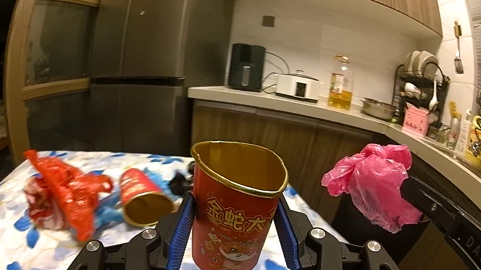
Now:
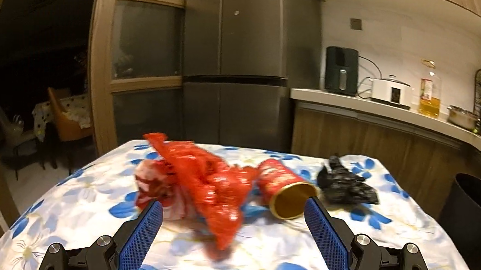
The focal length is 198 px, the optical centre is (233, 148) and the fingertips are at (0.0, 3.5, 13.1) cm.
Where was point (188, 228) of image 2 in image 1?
[68, 236]
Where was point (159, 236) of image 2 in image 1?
[45, 244]
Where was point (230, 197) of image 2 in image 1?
[83, 205]
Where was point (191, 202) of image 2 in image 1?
[62, 211]
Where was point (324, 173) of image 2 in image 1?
[180, 181]
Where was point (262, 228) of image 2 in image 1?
[122, 233]
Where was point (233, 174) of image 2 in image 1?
[87, 184]
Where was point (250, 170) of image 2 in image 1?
[106, 180]
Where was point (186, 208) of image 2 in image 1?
[64, 217]
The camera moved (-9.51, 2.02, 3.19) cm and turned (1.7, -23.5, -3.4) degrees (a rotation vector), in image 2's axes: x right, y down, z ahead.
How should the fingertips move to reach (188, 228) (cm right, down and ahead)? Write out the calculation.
Same point in image 1: (68, 236)
Lens distortion: too large to triangulate
Estimated depth ≈ 22.7 cm
Right of the camera ≈ -5.7 cm
Down from the camera ≈ 10.0 cm
From the fingertips = (right, down, depth) − fingertips = (-5.7, 10.0, 22.7) − (0.0, 3.5, 13.1) = (-5.7, 6.5, 9.6) cm
If I closed now, would that point be between the fingertips? no
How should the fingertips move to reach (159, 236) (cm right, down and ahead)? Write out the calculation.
Same point in image 1: (45, 244)
Lens distortion: too large to triangulate
Estimated depth ≈ 20.7 cm
Right of the camera ≈ -8.9 cm
Down from the camera ≈ 10.4 cm
From the fingertips = (right, down, depth) − fingertips = (-8.9, 10.4, 20.7) − (0.0, 3.5, 13.1) = (-8.9, 6.9, 7.6) cm
If I closed now, would that point be between the fingertips? no
